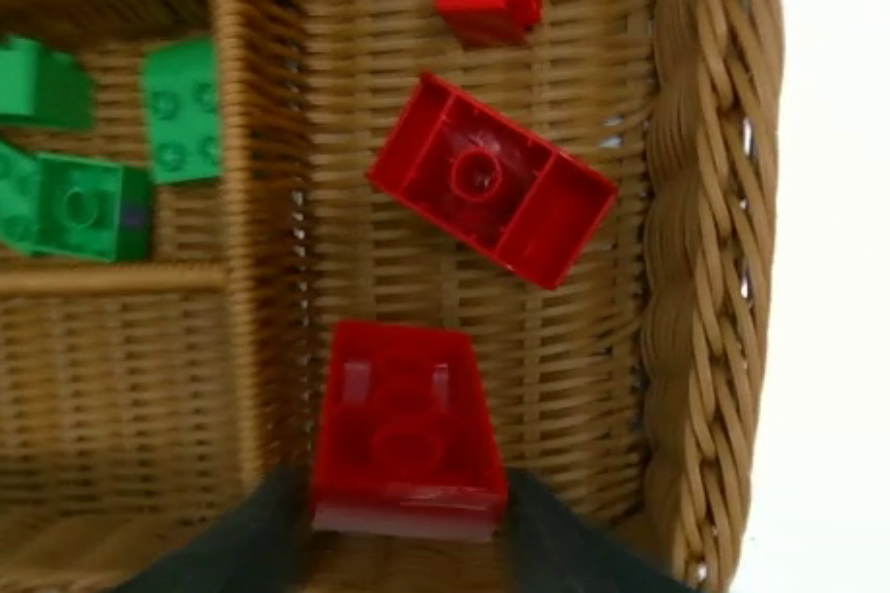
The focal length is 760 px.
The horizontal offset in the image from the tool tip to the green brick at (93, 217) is 103 mm left.
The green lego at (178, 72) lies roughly 159 mm from the fingertips.
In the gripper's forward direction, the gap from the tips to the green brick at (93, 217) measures 125 mm.
